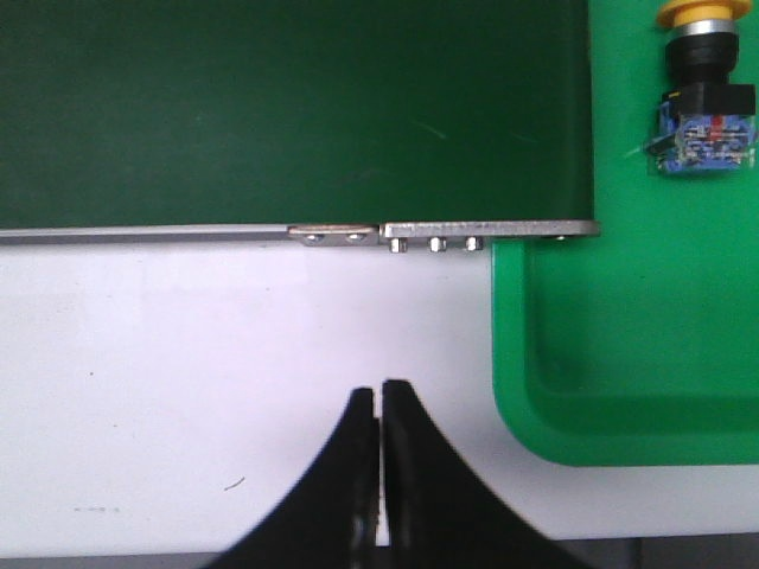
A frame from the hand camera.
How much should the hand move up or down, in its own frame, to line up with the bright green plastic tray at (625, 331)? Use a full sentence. The TCP, moving up or down in gripper coordinates to center on the bright green plastic tray at (625, 331), needs to go 2.2 inches down.
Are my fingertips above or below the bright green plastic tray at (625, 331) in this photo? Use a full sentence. In the photo, the fingertips are below the bright green plastic tray at (625, 331).
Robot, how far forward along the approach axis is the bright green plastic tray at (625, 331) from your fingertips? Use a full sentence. Depth-wise, along the approach, the bright green plastic tray at (625, 331) lies in front of the fingers by 6.1 inches.
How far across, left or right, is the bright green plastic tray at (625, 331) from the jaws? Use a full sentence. With respect to the gripper tips, the lateral displacement of the bright green plastic tray at (625, 331) is 4.7 inches to the right.
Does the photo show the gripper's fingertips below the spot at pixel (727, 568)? No.
